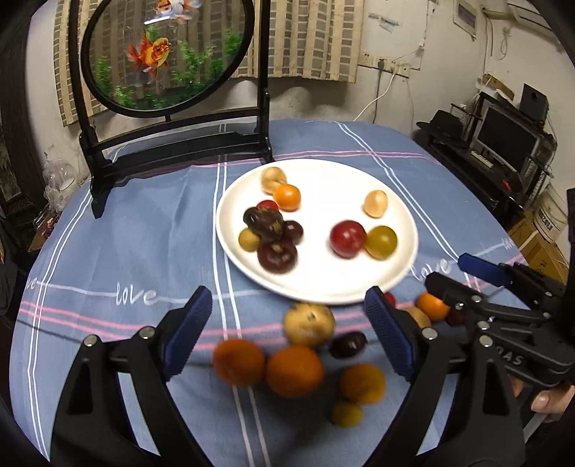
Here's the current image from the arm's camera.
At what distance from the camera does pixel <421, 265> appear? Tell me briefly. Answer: Looking through the camera, pixel <421, 265> is about 247 mm away.
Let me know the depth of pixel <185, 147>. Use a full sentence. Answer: The distance from the camera to pixel <185, 147> comes out to 355 mm.
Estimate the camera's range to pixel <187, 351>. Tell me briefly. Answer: Pixel <187, 351> lies at roughly 76 mm from the camera.
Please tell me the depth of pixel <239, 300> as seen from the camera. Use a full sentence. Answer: Seen from the camera, pixel <239, 300> lies at a depth of 208 mm.
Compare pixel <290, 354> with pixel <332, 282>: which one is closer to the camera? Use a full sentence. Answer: Checking pixel <290, 354> against pixel <332, 282>, the one with less depth is pixel <290, 354>.
